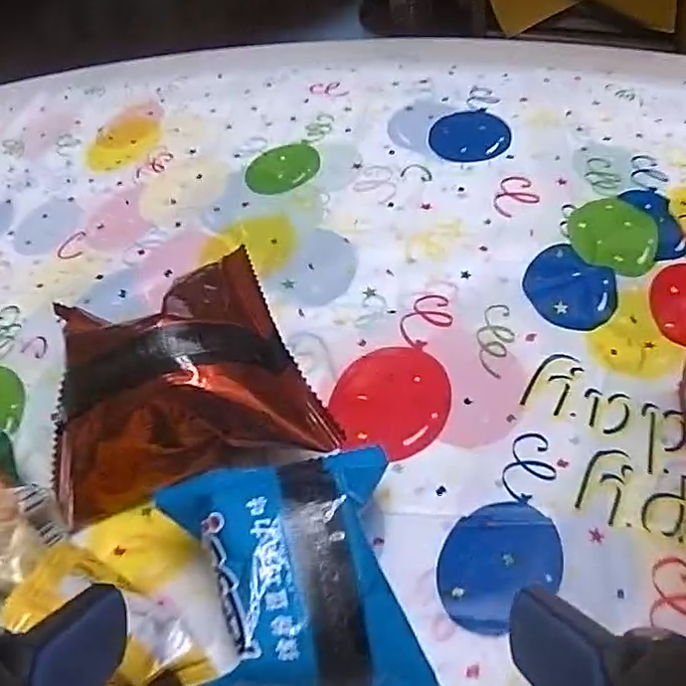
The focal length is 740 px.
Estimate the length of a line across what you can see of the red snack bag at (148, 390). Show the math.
Real size ≈ 7.9 cm
Opposite edges: (63, 416), (287, 349)
Size in the image = sqrt((287 - 63)^2 + (416 - 349)^2) = 234 px
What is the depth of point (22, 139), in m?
0.426
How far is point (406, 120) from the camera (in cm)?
37.8
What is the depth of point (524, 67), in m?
0.407
